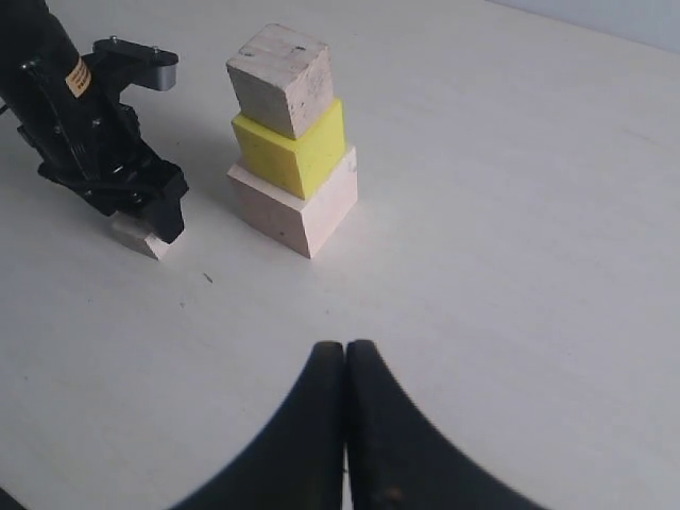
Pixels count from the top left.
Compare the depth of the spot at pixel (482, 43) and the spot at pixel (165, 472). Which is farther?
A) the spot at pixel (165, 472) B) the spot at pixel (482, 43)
B)
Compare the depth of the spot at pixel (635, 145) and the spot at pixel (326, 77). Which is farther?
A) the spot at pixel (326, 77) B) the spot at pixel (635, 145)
B)
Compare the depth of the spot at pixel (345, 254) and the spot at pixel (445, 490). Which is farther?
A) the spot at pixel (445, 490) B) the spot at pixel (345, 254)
B)
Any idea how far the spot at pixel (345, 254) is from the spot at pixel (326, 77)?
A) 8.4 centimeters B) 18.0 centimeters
B)
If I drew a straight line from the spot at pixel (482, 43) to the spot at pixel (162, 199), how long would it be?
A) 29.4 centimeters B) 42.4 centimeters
B)
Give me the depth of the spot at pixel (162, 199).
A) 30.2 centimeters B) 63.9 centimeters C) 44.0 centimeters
C)
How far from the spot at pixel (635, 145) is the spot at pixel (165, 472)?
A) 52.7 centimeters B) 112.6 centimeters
A)
